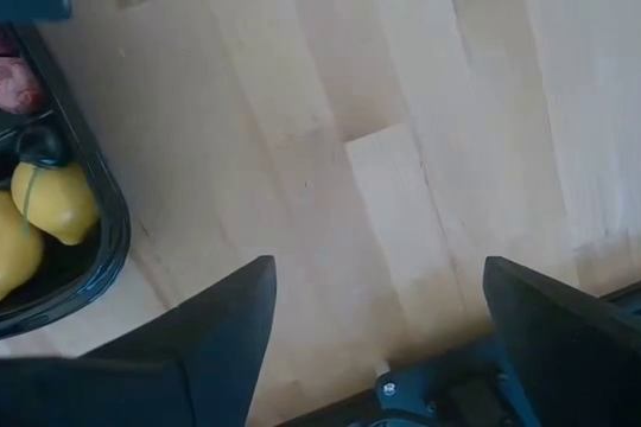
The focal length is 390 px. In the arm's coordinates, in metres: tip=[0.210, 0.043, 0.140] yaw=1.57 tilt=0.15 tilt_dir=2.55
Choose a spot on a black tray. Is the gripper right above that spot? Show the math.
Black tray: at (80, 268)
Spot straight below the gripper: (348, 187)
Offset right in the image ~ -0.160 m
Offset up in the image ~ -0.040 m
Image right, in the arm's axes = (cos(yaw), sin(yaw)) = (cos(1.57), sin(1.57)) = (0.001, 1.000)
Image up, in the arm's axes = (-sin(yaw), cos(yaw)) = (-1.000, 0.001)
Move = offset right * image right + offset up * image up = -0.160 * (0.001, 1.000) + (-0.040) * (-1.000, 0.001) = (0.040, -0.160) m
Goal = tip + move = (0.210, 0.043) + (0.040, -0.160) = (0.250, -0.117) m
Distance to move = sqrt(0.040**2 + (-0.160)**2) = 0.165 m
Lined up (within 0.02 m)? 0.165 >= 0.02, so no
